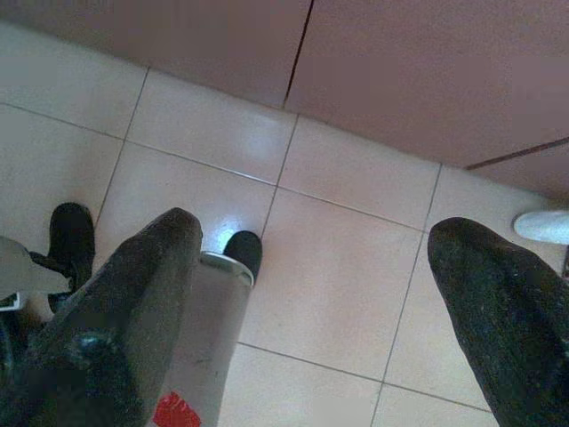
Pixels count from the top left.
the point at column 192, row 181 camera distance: 662 mm
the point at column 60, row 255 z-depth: 632 mm
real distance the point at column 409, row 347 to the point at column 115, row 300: 730 mm
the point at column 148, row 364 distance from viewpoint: 66 mm
